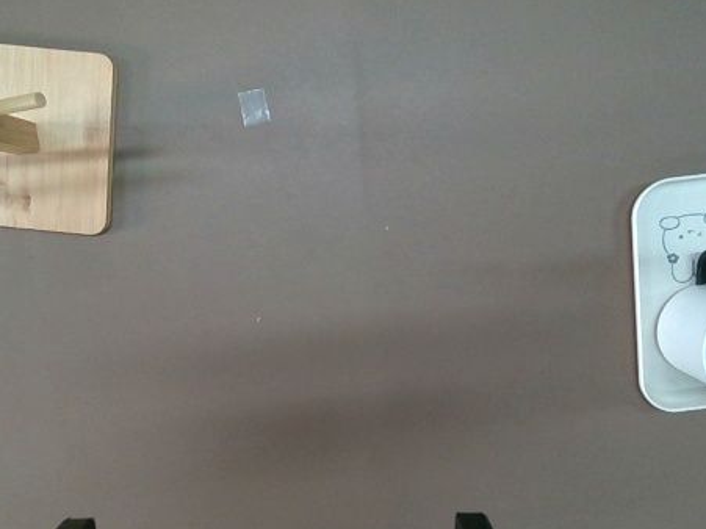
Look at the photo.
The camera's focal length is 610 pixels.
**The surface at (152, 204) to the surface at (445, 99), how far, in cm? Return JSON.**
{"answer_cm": 28.1}

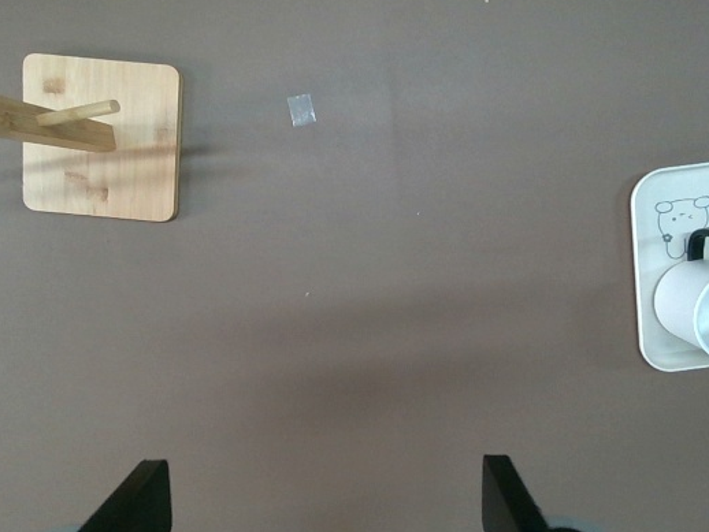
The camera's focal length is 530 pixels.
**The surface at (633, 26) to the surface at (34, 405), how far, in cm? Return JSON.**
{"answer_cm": 76.0}

